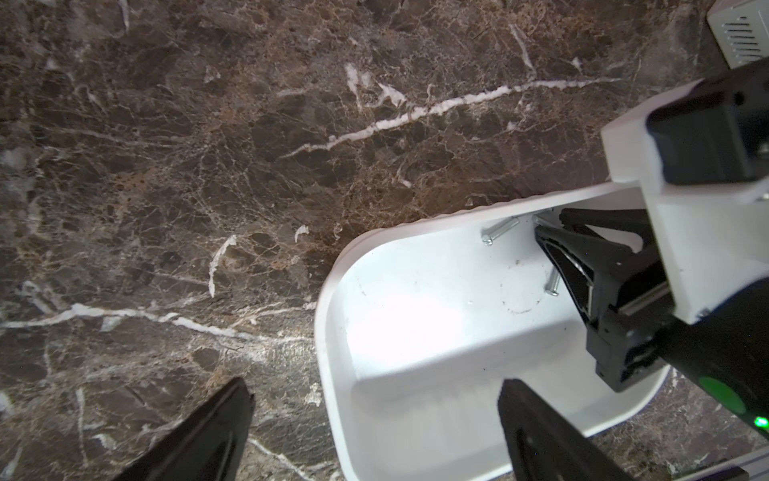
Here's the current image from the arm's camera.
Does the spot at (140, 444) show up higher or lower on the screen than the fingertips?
Lower
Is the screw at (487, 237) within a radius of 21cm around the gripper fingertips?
Yes
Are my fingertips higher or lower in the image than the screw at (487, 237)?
Lower
